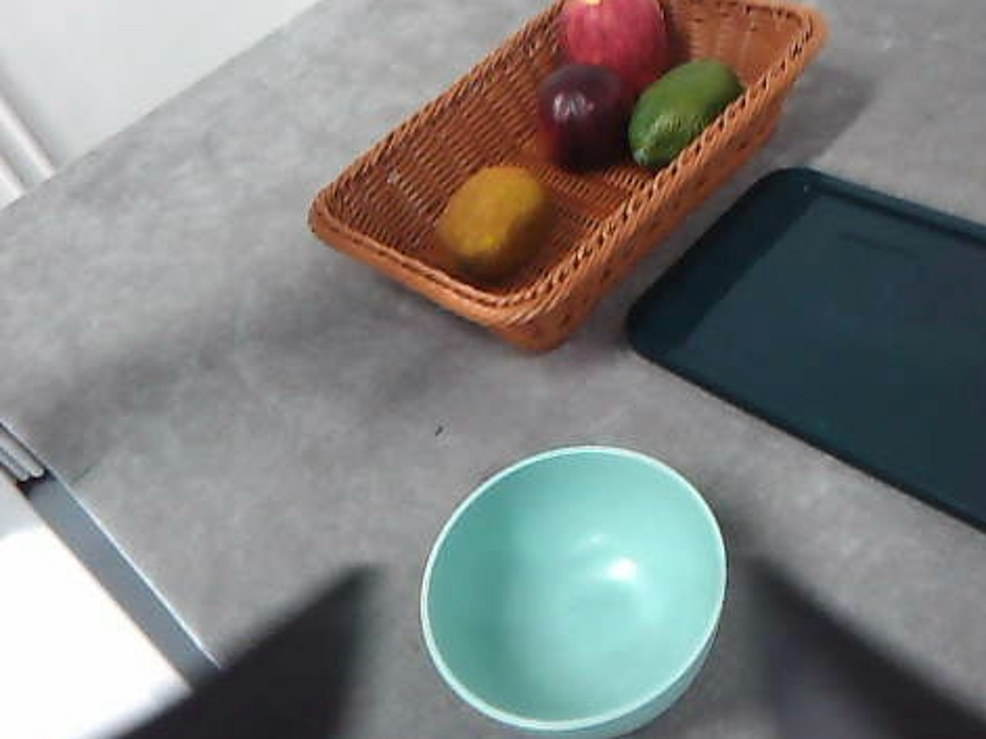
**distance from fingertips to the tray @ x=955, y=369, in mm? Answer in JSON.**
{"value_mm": 373}

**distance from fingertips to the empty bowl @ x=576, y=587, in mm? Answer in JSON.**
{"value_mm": 298}

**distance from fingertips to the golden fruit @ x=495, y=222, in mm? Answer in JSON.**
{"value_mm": 406}

